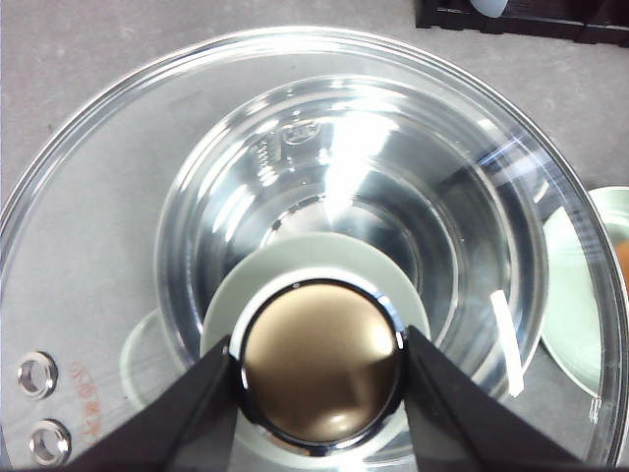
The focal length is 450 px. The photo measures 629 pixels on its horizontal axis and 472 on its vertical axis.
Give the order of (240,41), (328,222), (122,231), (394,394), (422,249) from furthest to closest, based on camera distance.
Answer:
1. (122,231)
2. (328,222)
3. (422,249)
4. (240,41)
5. (394,394)

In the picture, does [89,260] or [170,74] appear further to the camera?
[89,260]

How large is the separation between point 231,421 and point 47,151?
12.2 centimetres

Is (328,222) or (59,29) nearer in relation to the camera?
(328,222)

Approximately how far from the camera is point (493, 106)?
0.581 ft

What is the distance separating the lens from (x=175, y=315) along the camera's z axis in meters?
0.272

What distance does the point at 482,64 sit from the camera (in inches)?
18.76

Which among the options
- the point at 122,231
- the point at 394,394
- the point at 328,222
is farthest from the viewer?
the point at 122,231

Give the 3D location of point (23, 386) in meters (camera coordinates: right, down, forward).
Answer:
(-0.115, 0.057, 0.169)

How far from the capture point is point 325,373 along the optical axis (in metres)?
0.108

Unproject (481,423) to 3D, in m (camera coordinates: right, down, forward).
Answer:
(0.027, 0.033, 0.079)

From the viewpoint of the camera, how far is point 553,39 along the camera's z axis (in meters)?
0.491

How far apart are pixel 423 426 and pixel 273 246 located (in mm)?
62

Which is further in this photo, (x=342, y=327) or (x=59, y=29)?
(x=59, y=29)

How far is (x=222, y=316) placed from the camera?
0.419 feet

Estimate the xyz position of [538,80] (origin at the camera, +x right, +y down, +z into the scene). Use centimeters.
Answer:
(22.4, -16.5, 47.7)

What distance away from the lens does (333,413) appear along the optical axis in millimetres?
107

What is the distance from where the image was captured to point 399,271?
0.442 ft

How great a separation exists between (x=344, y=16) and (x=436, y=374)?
460mm

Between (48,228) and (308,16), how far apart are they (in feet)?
1.080

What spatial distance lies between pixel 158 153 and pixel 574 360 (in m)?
0.425

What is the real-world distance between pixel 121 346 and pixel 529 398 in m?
0.366

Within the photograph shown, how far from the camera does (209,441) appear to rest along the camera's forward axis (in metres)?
0.087
